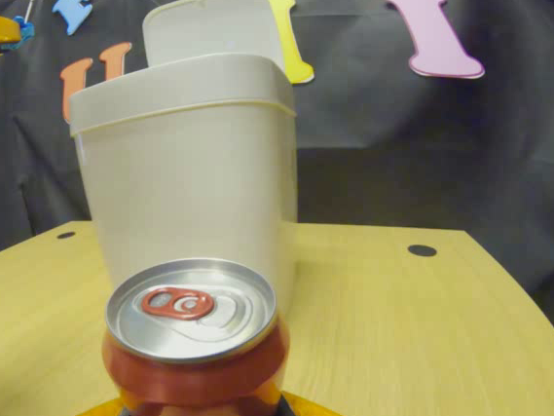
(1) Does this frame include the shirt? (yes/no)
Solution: No.
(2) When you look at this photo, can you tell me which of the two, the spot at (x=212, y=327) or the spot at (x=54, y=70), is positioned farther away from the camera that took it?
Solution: The spot at (x=54, y=70).
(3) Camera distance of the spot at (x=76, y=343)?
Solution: About 27.1 cm.
